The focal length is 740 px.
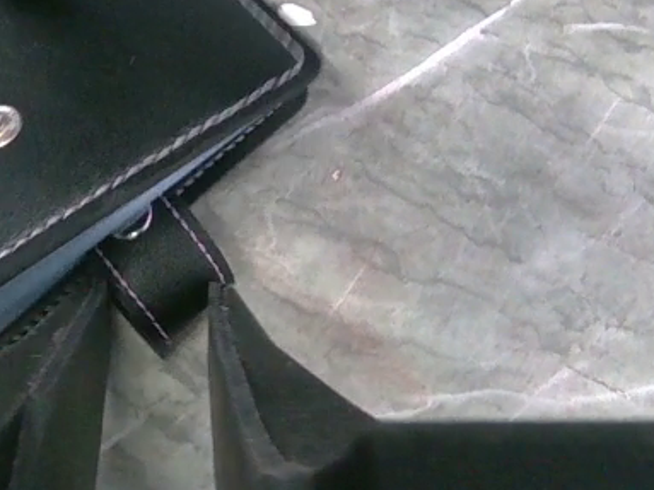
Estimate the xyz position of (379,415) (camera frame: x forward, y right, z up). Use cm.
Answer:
(16.3, 1.0, -3.6)

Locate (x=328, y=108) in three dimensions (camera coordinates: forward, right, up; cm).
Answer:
(16.8, 0.0, 3.1)

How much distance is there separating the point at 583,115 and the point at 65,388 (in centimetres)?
13.6

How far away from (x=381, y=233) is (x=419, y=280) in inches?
0.51

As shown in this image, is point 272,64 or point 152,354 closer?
point 272,64

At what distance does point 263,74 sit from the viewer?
0.407 ft

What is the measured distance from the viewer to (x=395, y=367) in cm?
16.4

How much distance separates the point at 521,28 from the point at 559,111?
0.021 meters

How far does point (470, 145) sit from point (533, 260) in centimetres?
2.9

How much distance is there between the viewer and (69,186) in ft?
0.372

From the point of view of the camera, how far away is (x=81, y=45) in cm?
12.3

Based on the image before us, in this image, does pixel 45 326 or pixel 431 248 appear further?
pixel 431 248

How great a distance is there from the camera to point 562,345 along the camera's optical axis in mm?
173

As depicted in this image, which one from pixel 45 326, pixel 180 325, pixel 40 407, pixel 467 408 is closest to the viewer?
pixel 40 407

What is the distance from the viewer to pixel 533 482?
0.113 feet

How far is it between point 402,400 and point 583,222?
5.7 cm

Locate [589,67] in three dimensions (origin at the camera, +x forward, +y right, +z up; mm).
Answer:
(183, 59, 41)

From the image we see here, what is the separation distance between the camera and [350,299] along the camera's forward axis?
164 mm

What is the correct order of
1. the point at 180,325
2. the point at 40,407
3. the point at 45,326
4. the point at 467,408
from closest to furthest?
the point at 40,407, the point at 45,326, the point at 180,325, the point at 467,408

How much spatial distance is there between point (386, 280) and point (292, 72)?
0.058 meters

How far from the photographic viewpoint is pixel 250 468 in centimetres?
6.5

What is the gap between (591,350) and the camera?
6.87 inches

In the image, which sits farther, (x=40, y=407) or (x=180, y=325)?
(x=180, y=325)
